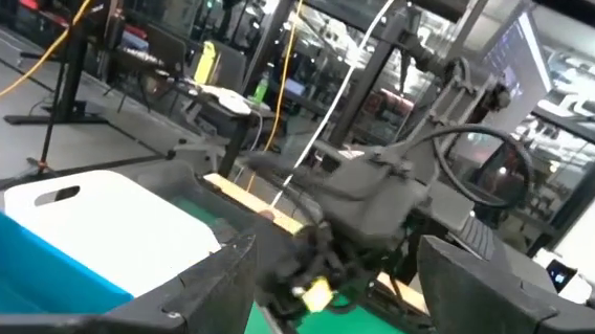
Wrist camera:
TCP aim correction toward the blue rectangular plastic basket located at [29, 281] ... 0.281 m to the left, 0.137 m down
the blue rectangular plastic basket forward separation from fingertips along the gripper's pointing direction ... 0.178 m
